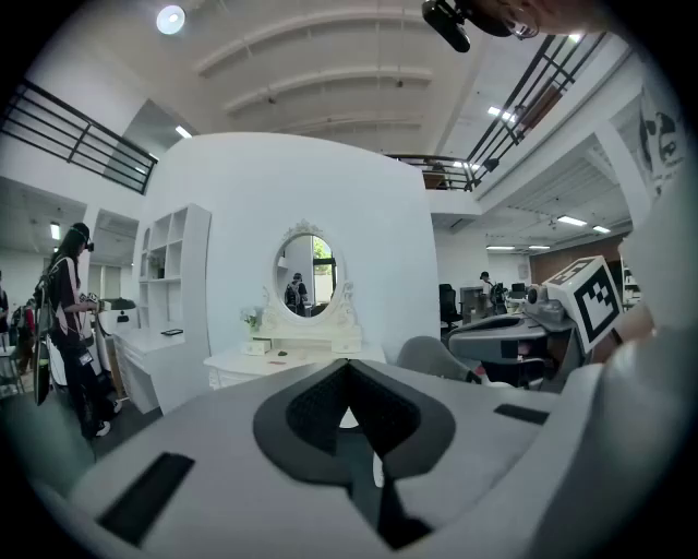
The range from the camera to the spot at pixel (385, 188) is 44 in.
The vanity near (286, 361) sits 31 in from the camera.
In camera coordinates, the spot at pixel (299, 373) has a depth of 3 in.
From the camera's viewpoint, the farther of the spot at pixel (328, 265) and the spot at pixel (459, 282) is the spot at pixel (459, 282).
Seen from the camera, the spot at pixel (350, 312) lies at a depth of 41 in.
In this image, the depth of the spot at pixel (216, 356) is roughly 30 in.
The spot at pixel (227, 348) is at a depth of 46 in.
